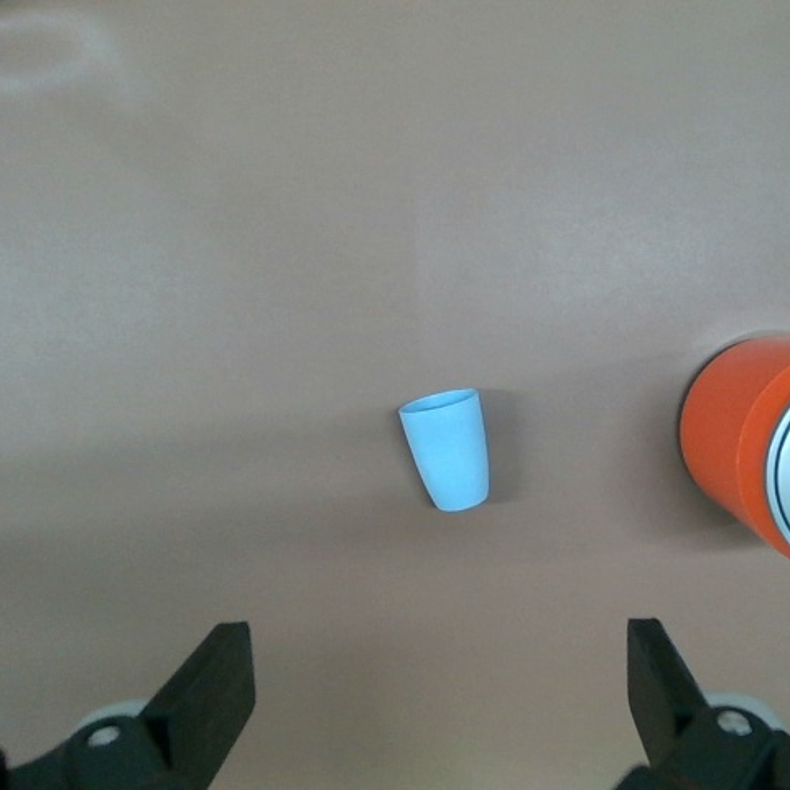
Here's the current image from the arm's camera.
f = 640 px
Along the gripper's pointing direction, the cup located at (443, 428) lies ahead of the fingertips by 0.424 m.
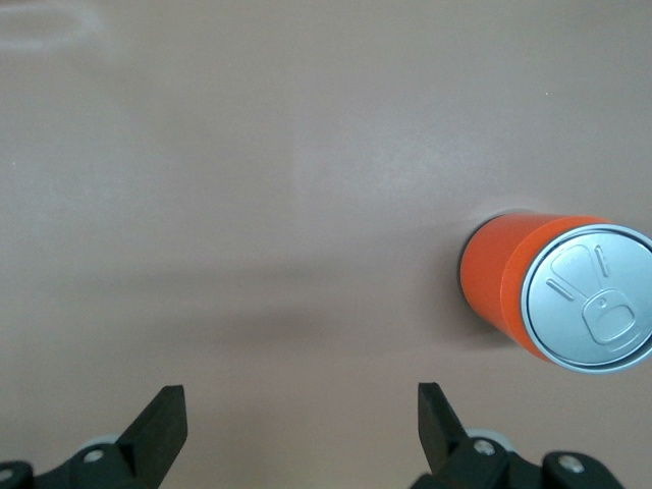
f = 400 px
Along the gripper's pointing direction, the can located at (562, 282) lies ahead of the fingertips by 0.252 m.
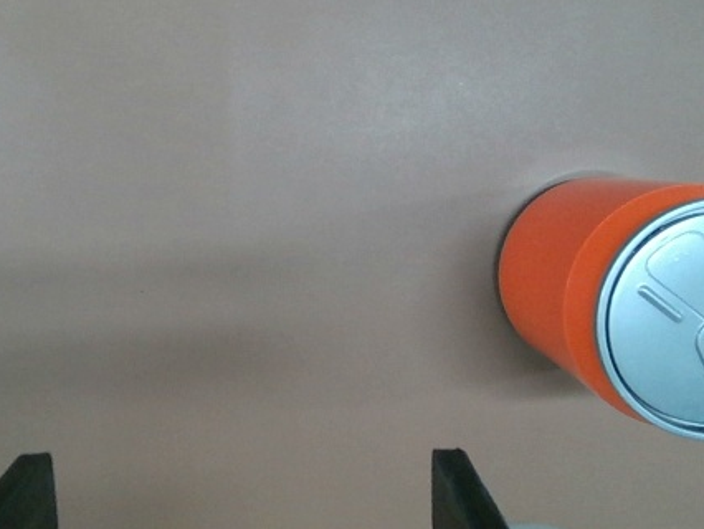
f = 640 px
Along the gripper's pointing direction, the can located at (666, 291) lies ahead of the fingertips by 0.250 m.
